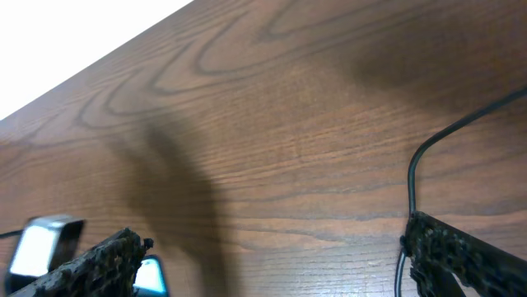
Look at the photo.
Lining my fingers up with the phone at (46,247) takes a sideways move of 17 centimetres left.
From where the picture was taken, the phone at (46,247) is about 21 centimetres away.
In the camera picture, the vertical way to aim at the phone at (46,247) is down.
